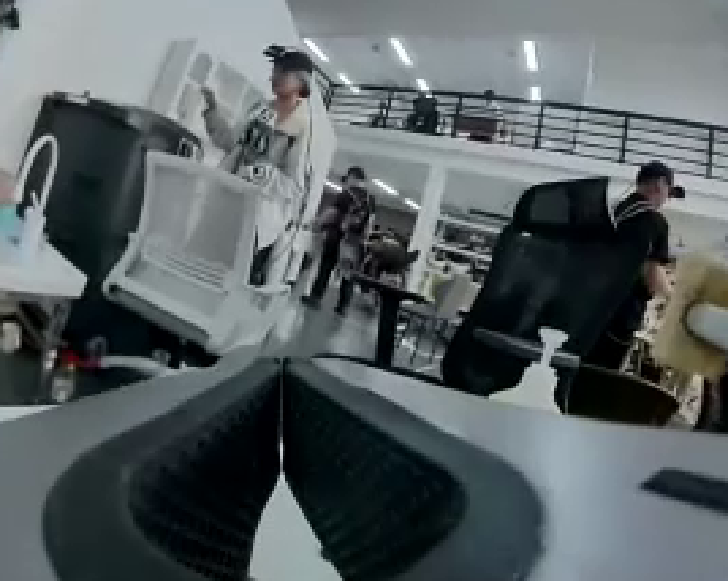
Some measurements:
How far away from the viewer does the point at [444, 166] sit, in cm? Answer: 583.6 cm
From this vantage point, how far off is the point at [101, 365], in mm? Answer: 1467 mm
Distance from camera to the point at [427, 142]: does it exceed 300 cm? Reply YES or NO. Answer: YES
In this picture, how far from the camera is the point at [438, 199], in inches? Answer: 231.3 in
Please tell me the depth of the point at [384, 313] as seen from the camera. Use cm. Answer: 127.7 cm
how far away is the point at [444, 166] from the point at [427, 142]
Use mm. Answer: 451 mm
